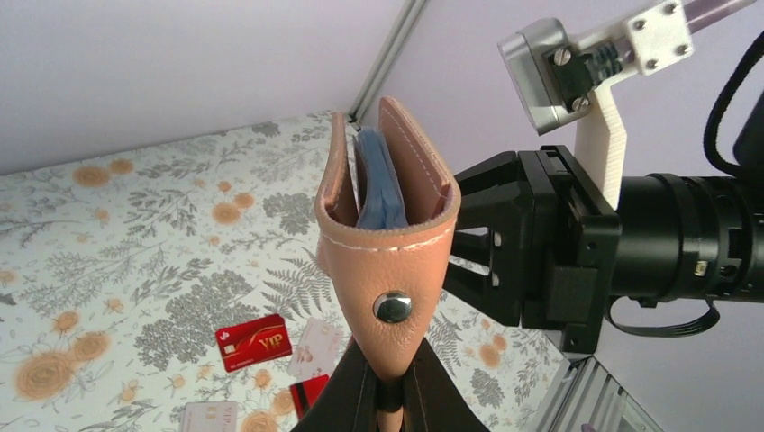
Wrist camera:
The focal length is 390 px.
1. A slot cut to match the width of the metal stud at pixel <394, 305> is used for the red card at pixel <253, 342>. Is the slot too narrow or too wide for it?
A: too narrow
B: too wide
A: too narrow
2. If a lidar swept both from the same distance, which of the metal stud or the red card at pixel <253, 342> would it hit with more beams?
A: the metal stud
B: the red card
B: the red card
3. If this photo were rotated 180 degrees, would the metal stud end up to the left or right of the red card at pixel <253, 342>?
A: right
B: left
B: left
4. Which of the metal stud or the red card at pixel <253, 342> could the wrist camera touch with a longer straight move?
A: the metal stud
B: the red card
B: the red card
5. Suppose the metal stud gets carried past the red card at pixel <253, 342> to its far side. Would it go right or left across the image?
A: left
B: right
A: left
